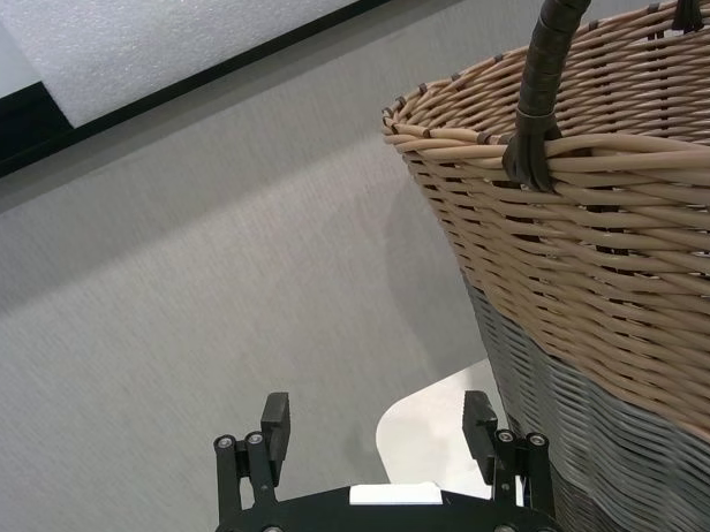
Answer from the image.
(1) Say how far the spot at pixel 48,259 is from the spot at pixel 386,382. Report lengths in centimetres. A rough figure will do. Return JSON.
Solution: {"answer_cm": 45}
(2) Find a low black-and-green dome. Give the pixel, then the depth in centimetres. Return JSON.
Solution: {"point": null, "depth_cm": null}
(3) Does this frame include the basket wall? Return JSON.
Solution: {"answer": true}
